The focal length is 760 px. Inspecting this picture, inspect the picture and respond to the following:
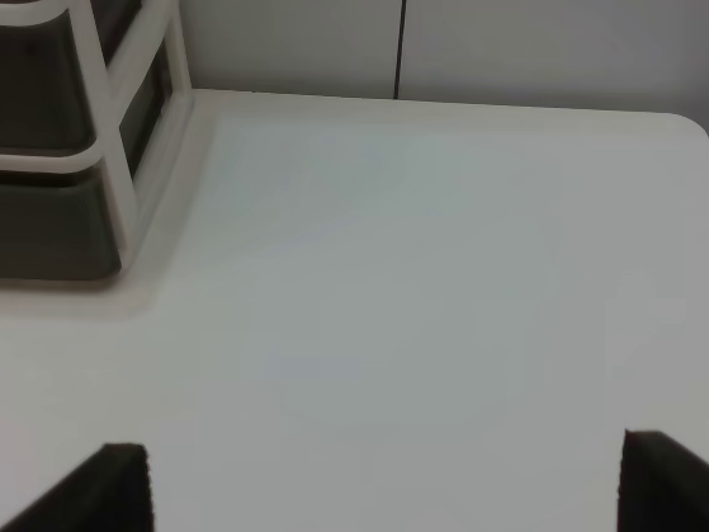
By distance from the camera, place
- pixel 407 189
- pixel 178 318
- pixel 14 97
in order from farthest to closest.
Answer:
pixel 407 189, pixel 178 318, pixel 14 97

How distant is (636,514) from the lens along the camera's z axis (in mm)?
111

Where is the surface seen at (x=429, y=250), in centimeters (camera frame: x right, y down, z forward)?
(5.3, -1.1, 54.3)

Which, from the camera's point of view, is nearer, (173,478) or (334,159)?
(173,478)

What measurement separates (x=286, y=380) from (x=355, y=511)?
0.09 metres

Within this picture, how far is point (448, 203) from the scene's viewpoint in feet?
1.91

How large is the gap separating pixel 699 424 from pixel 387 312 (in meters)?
0.20

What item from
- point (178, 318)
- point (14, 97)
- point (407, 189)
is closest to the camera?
point (14, 97)

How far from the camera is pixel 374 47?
2.250 ft

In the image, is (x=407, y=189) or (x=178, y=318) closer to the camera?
(x=178, y=318)

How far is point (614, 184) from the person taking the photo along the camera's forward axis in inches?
23.78

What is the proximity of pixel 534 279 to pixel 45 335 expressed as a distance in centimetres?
32.1

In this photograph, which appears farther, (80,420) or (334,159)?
(334,159)

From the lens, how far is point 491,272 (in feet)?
1.74

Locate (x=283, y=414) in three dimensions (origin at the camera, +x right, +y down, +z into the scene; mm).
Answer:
(-41, 86, 440)

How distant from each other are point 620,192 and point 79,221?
15.62 inches

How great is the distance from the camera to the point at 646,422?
1.449 feet

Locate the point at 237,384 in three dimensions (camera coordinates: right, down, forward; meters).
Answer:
(-0.070, 0.070, 0.455)

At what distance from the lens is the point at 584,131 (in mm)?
657

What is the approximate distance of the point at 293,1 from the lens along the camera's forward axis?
2.167 ft

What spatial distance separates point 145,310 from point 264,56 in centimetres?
29.9

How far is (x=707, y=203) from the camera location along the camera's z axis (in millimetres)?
590

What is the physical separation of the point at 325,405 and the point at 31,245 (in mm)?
207
